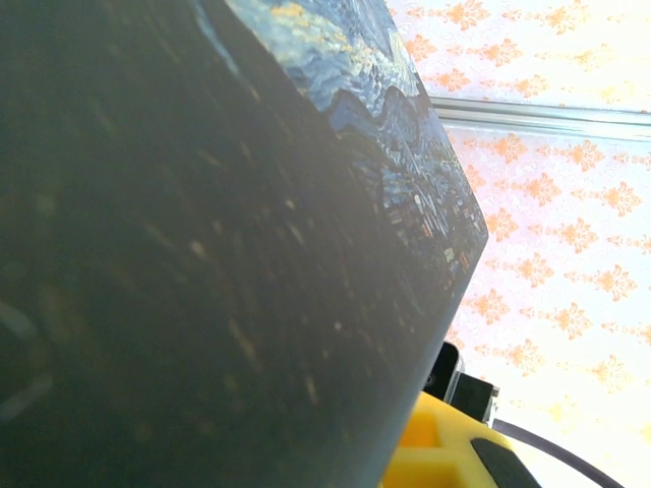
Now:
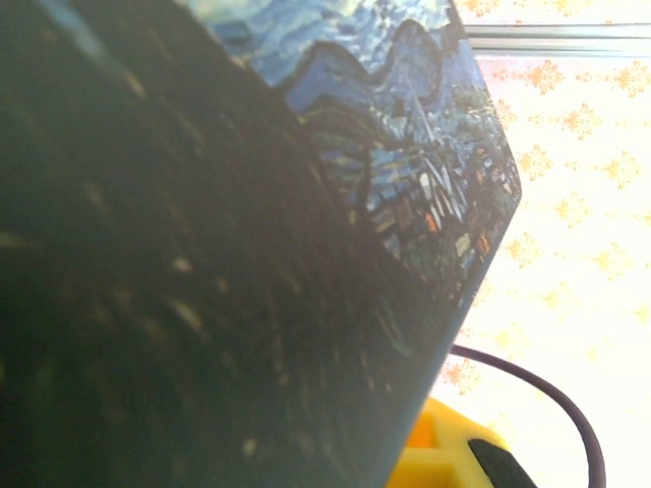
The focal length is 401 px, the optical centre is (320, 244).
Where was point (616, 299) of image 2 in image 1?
[577, 357]
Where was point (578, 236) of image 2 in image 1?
[541, 295]
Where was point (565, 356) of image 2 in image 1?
[530, 412]
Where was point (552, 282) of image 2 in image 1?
[518, 338]
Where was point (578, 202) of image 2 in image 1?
[540, 263]
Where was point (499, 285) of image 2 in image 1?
[468, 339]
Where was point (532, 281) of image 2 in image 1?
[499, 337]
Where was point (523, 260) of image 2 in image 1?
[490, 316]
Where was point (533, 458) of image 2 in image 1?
out of view
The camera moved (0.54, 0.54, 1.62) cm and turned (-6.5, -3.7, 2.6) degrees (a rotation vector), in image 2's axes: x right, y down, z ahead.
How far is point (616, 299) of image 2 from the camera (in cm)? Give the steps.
In image 1: (577, 357)
Lens distortion: small
Corrected for the turn = (577, 357) rotated by (6.5, 3.7, -2.6) degrees = (612, 301)
Shift in x = 612 - 616 = -4 px, too small to triangulate
Depth ≈ 59.1 cm
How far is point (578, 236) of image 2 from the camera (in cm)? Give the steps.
In image 1: (541, 295)
Lens distortion: small
Corrected for the turn = (541, 295) rotated by (6.5, 3.7, -2.6) degrees = (576, 239)
Shift in y = 239 - 236 = 3 px, too small to triangulate
Depth ≈ 61.2 cm
